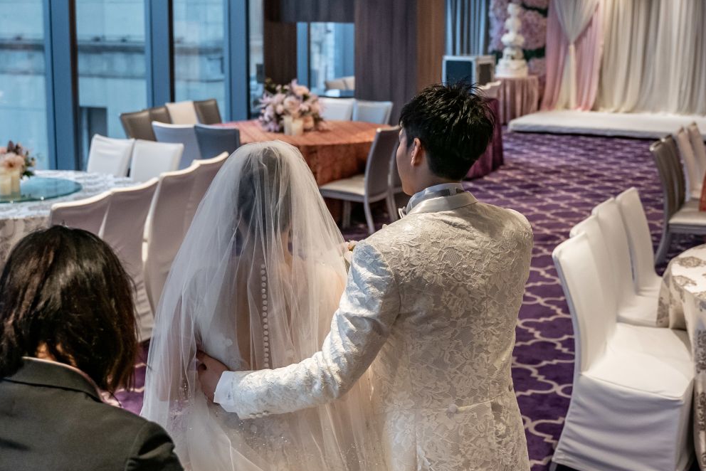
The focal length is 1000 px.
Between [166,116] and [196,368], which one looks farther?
[166,116]

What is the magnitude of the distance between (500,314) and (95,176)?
15.1ft

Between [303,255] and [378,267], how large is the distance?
1.13ft

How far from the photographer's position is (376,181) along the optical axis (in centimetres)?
769

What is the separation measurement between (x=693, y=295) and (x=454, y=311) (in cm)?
204

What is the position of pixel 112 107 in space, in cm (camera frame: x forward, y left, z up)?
(1010, 245, 131)

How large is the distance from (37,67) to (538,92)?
8992 mm

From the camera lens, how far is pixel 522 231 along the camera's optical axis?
2.34 m

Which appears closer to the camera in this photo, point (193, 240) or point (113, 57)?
point (193, 240)

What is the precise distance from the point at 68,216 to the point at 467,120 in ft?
9.78

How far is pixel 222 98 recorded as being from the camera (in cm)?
1172

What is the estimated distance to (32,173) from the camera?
19.0ft

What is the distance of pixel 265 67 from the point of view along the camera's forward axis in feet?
38.4

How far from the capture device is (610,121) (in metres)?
15.0

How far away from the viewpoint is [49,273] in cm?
147

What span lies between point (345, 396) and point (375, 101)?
8510 millimetres

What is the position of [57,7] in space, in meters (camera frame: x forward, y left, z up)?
(9.13, 2.73, 2.11)

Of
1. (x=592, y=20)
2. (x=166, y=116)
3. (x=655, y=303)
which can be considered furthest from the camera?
(x=592, y=20)

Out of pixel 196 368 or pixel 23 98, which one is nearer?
pixel 196 368

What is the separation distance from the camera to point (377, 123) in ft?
31.2

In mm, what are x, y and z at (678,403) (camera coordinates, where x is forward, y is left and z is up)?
(3754, -1209, -624)

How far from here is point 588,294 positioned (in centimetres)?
391

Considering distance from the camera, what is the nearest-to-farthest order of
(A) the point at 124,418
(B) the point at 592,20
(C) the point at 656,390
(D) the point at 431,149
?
(A) the point at 124,418, (D) the point at 431,149, (C) the point at 656,390, (B) the point at 592,20
